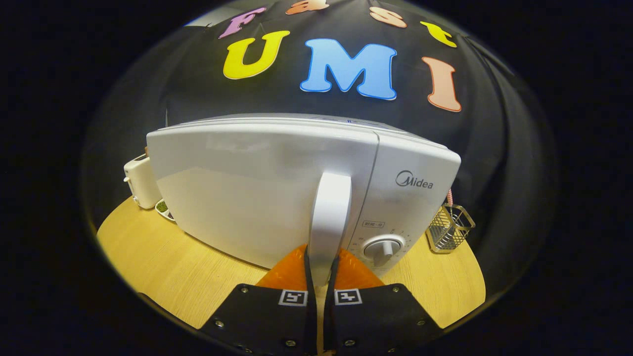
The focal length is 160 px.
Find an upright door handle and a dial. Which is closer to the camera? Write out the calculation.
Upright door handle: at (330, 217), depth ≈ 9.2 cm
Dial: at (382, 247), depth ≈ 13.0 cm
Depths: 9.2 < 13.0
Closer: upright door handle
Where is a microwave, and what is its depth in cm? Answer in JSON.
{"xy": [277, 193], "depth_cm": 12.2}
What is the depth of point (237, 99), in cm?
51.2
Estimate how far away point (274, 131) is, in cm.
9.8
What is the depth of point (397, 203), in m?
0.112
